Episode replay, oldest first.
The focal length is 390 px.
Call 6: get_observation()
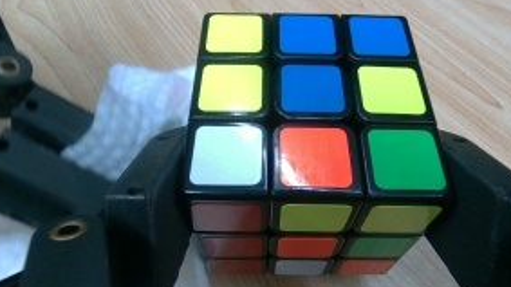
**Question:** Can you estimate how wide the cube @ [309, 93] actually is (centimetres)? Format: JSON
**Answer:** {"result_cm": 4.9}

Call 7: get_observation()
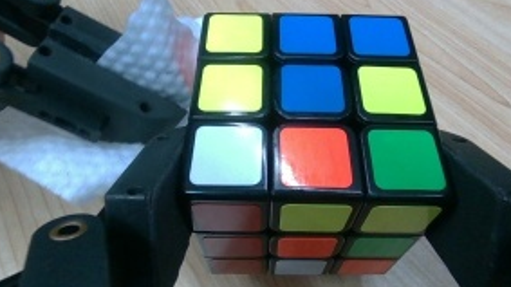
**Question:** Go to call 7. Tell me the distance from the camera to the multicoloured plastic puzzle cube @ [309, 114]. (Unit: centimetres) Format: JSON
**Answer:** {"result_cm": 7.9}

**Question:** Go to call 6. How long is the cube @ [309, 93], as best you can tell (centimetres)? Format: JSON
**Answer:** {"result_cm": 6.8}

